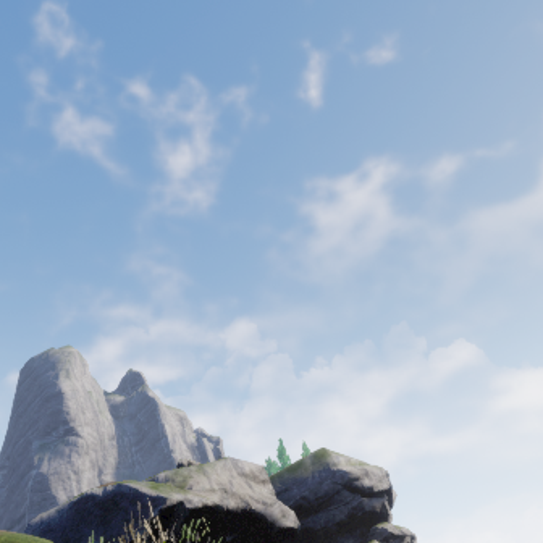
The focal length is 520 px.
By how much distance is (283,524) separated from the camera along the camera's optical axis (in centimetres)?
5695

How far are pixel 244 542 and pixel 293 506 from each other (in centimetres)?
970

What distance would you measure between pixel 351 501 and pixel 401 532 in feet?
30.2

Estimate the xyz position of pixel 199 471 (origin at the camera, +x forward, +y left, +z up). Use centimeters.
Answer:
(5642, 787, -2246)

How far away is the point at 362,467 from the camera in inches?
2699

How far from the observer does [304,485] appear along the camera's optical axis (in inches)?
2566

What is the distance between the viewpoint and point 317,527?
64232 mm

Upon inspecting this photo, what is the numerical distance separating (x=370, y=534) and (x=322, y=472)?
368 inches

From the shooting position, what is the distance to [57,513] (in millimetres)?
50109

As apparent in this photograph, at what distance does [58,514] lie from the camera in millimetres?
49775

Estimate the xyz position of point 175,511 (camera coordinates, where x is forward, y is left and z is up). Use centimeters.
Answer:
(4852, 900, -2302)

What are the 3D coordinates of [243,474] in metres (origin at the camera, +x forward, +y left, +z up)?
(59.46, 3.33, -23.95)

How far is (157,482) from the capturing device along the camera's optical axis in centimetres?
5505

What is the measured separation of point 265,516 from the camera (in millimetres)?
56013

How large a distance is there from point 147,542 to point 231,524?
1046 cm

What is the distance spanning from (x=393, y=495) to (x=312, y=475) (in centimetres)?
1709

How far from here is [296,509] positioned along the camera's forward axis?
210 feet

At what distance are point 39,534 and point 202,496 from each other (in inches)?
605
